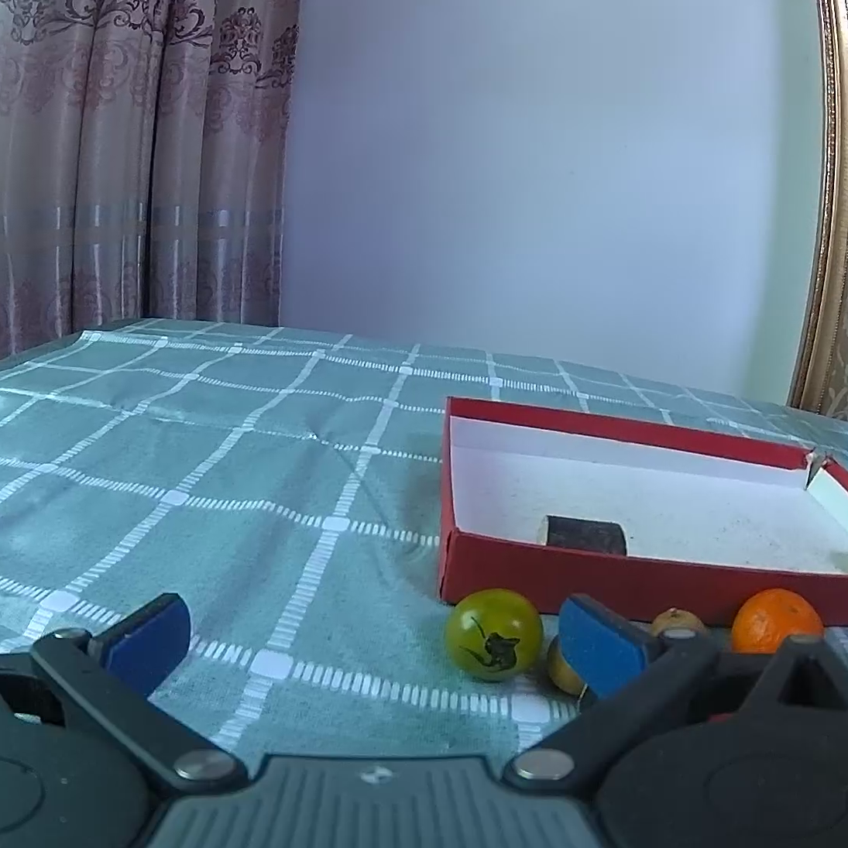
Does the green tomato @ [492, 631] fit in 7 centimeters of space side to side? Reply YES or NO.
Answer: YES
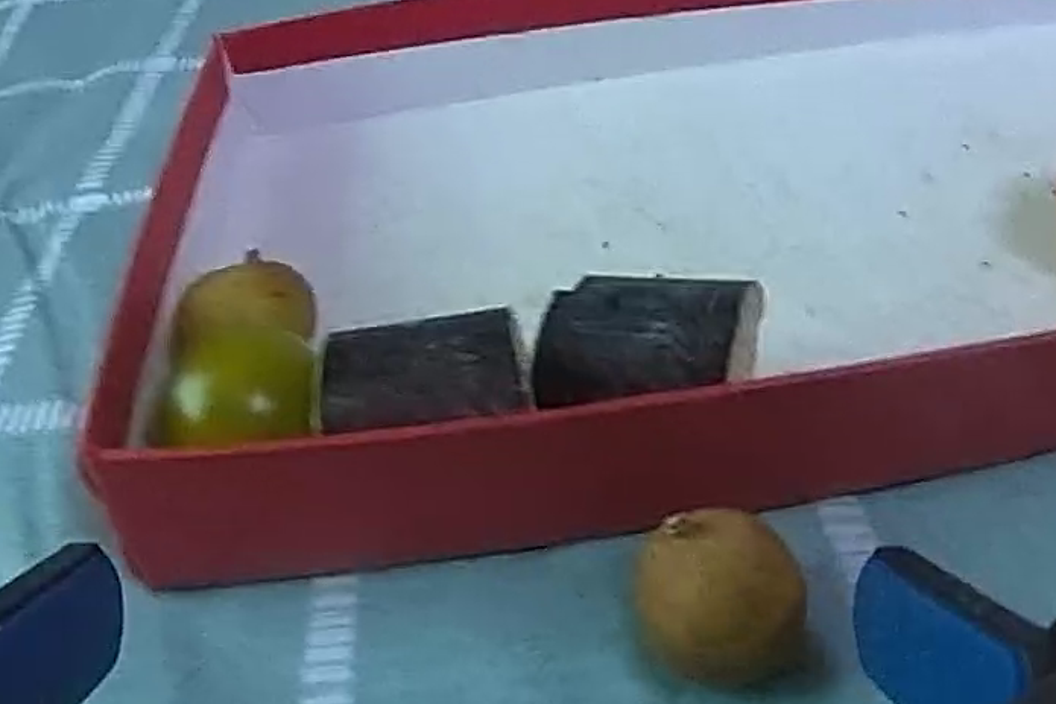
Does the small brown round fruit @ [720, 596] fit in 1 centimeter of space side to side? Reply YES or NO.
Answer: NO
